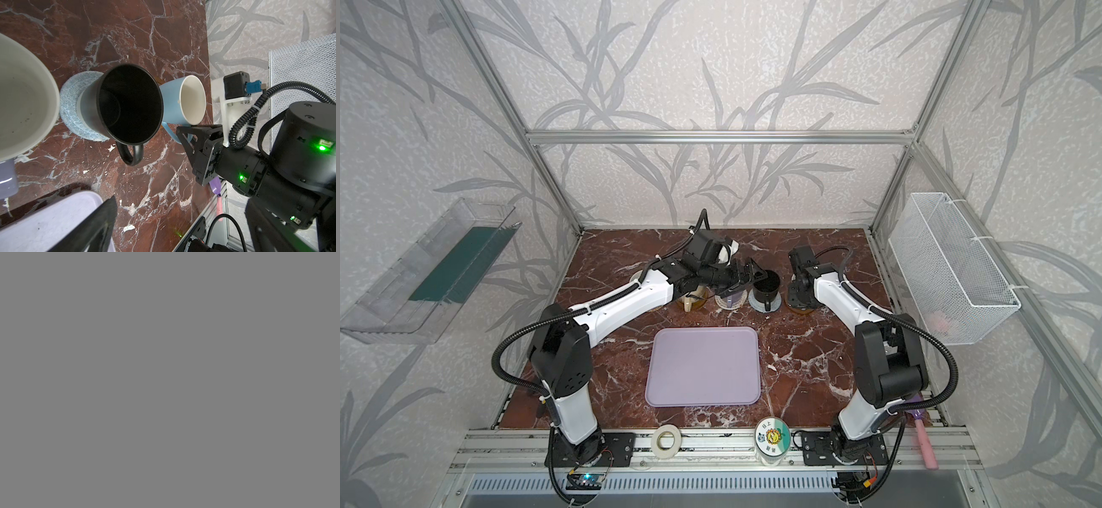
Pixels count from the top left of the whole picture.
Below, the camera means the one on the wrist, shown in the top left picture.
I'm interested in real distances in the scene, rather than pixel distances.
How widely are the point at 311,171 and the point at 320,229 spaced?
0.247 feet

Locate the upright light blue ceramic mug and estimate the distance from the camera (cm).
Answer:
(176,102), 23.2 cm

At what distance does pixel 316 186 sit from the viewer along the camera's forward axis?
0.114 metres

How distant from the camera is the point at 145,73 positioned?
18.4 cm

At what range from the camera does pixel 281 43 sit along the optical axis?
16.56 inches

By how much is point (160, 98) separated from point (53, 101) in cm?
11.3

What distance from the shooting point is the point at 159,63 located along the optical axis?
342 millimetres

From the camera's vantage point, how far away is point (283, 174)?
13.0cm

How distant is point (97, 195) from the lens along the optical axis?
9.19 inches

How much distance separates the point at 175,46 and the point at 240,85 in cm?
27.0

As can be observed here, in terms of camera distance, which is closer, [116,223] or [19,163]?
[19,163]

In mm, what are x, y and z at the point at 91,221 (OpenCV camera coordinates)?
(-38, 45, 76)

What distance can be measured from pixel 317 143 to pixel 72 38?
0.312 meters

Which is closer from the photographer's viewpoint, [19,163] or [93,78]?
[19,163]

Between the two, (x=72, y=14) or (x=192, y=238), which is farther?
(x=192, y=238)

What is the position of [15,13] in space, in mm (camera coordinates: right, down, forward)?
(-176, -124, 181)

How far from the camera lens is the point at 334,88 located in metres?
0.341

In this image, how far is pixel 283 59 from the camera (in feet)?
1.370
